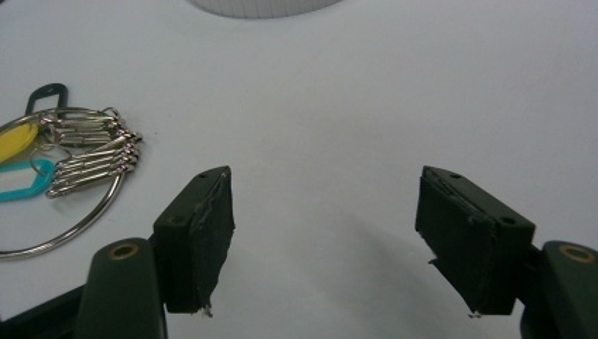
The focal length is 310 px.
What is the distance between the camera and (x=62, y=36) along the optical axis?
0.233 m

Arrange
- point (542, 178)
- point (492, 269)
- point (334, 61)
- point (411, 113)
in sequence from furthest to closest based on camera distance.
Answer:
1. point (334, 61)
2. point (411, 113)
3. point (542, 178)
4. point (492, 269)

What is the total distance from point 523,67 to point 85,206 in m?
0.248

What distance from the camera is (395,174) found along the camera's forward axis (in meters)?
0.145

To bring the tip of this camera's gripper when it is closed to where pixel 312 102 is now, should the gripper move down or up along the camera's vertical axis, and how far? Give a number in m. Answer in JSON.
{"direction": "up", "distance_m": 0.044}

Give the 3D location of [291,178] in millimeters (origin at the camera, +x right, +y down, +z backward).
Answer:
(-3, 5, -148)

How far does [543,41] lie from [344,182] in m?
0.160

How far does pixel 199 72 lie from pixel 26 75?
125 mm

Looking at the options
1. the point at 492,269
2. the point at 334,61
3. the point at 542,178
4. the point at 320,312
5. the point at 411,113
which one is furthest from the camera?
the point at 334,61

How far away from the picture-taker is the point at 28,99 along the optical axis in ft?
0.640

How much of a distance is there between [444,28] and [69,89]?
0.816 ft

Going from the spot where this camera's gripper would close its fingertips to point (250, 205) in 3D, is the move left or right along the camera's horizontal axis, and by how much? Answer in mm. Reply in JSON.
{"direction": "left", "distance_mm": 31}

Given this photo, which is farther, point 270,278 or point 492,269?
point 270,278

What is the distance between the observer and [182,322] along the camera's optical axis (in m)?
0.117

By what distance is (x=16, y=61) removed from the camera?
21.9 cm

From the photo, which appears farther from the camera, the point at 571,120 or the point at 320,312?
the point at 571,120

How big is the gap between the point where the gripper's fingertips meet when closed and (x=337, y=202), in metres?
0.030

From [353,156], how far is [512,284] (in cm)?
9.3

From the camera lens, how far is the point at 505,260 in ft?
0.216

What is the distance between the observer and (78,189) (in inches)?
5.94

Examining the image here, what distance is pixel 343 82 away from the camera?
0.181 meters

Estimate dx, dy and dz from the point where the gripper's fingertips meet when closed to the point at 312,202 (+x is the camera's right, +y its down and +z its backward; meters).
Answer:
(-0.002, 0.009, -0.028)

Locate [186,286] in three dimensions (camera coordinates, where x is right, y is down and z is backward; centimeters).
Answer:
(-2.4, 2.5, -6.6)

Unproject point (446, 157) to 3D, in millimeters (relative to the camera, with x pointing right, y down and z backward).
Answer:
(71, -6, -148)

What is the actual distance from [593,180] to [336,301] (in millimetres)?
127

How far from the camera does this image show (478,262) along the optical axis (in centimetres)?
7.0

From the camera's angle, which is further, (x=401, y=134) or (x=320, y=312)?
(x=401, y=134)
